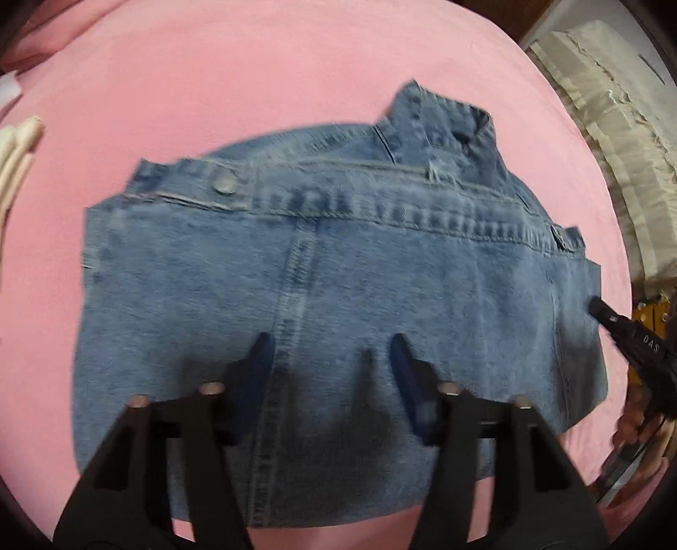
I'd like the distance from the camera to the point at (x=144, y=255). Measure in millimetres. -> 130
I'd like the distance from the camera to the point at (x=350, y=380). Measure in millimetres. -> 137
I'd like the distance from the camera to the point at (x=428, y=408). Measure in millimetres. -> 74
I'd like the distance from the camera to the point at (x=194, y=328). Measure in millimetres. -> 130
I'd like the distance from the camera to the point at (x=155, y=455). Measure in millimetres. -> 48
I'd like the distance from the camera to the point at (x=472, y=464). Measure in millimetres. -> 46
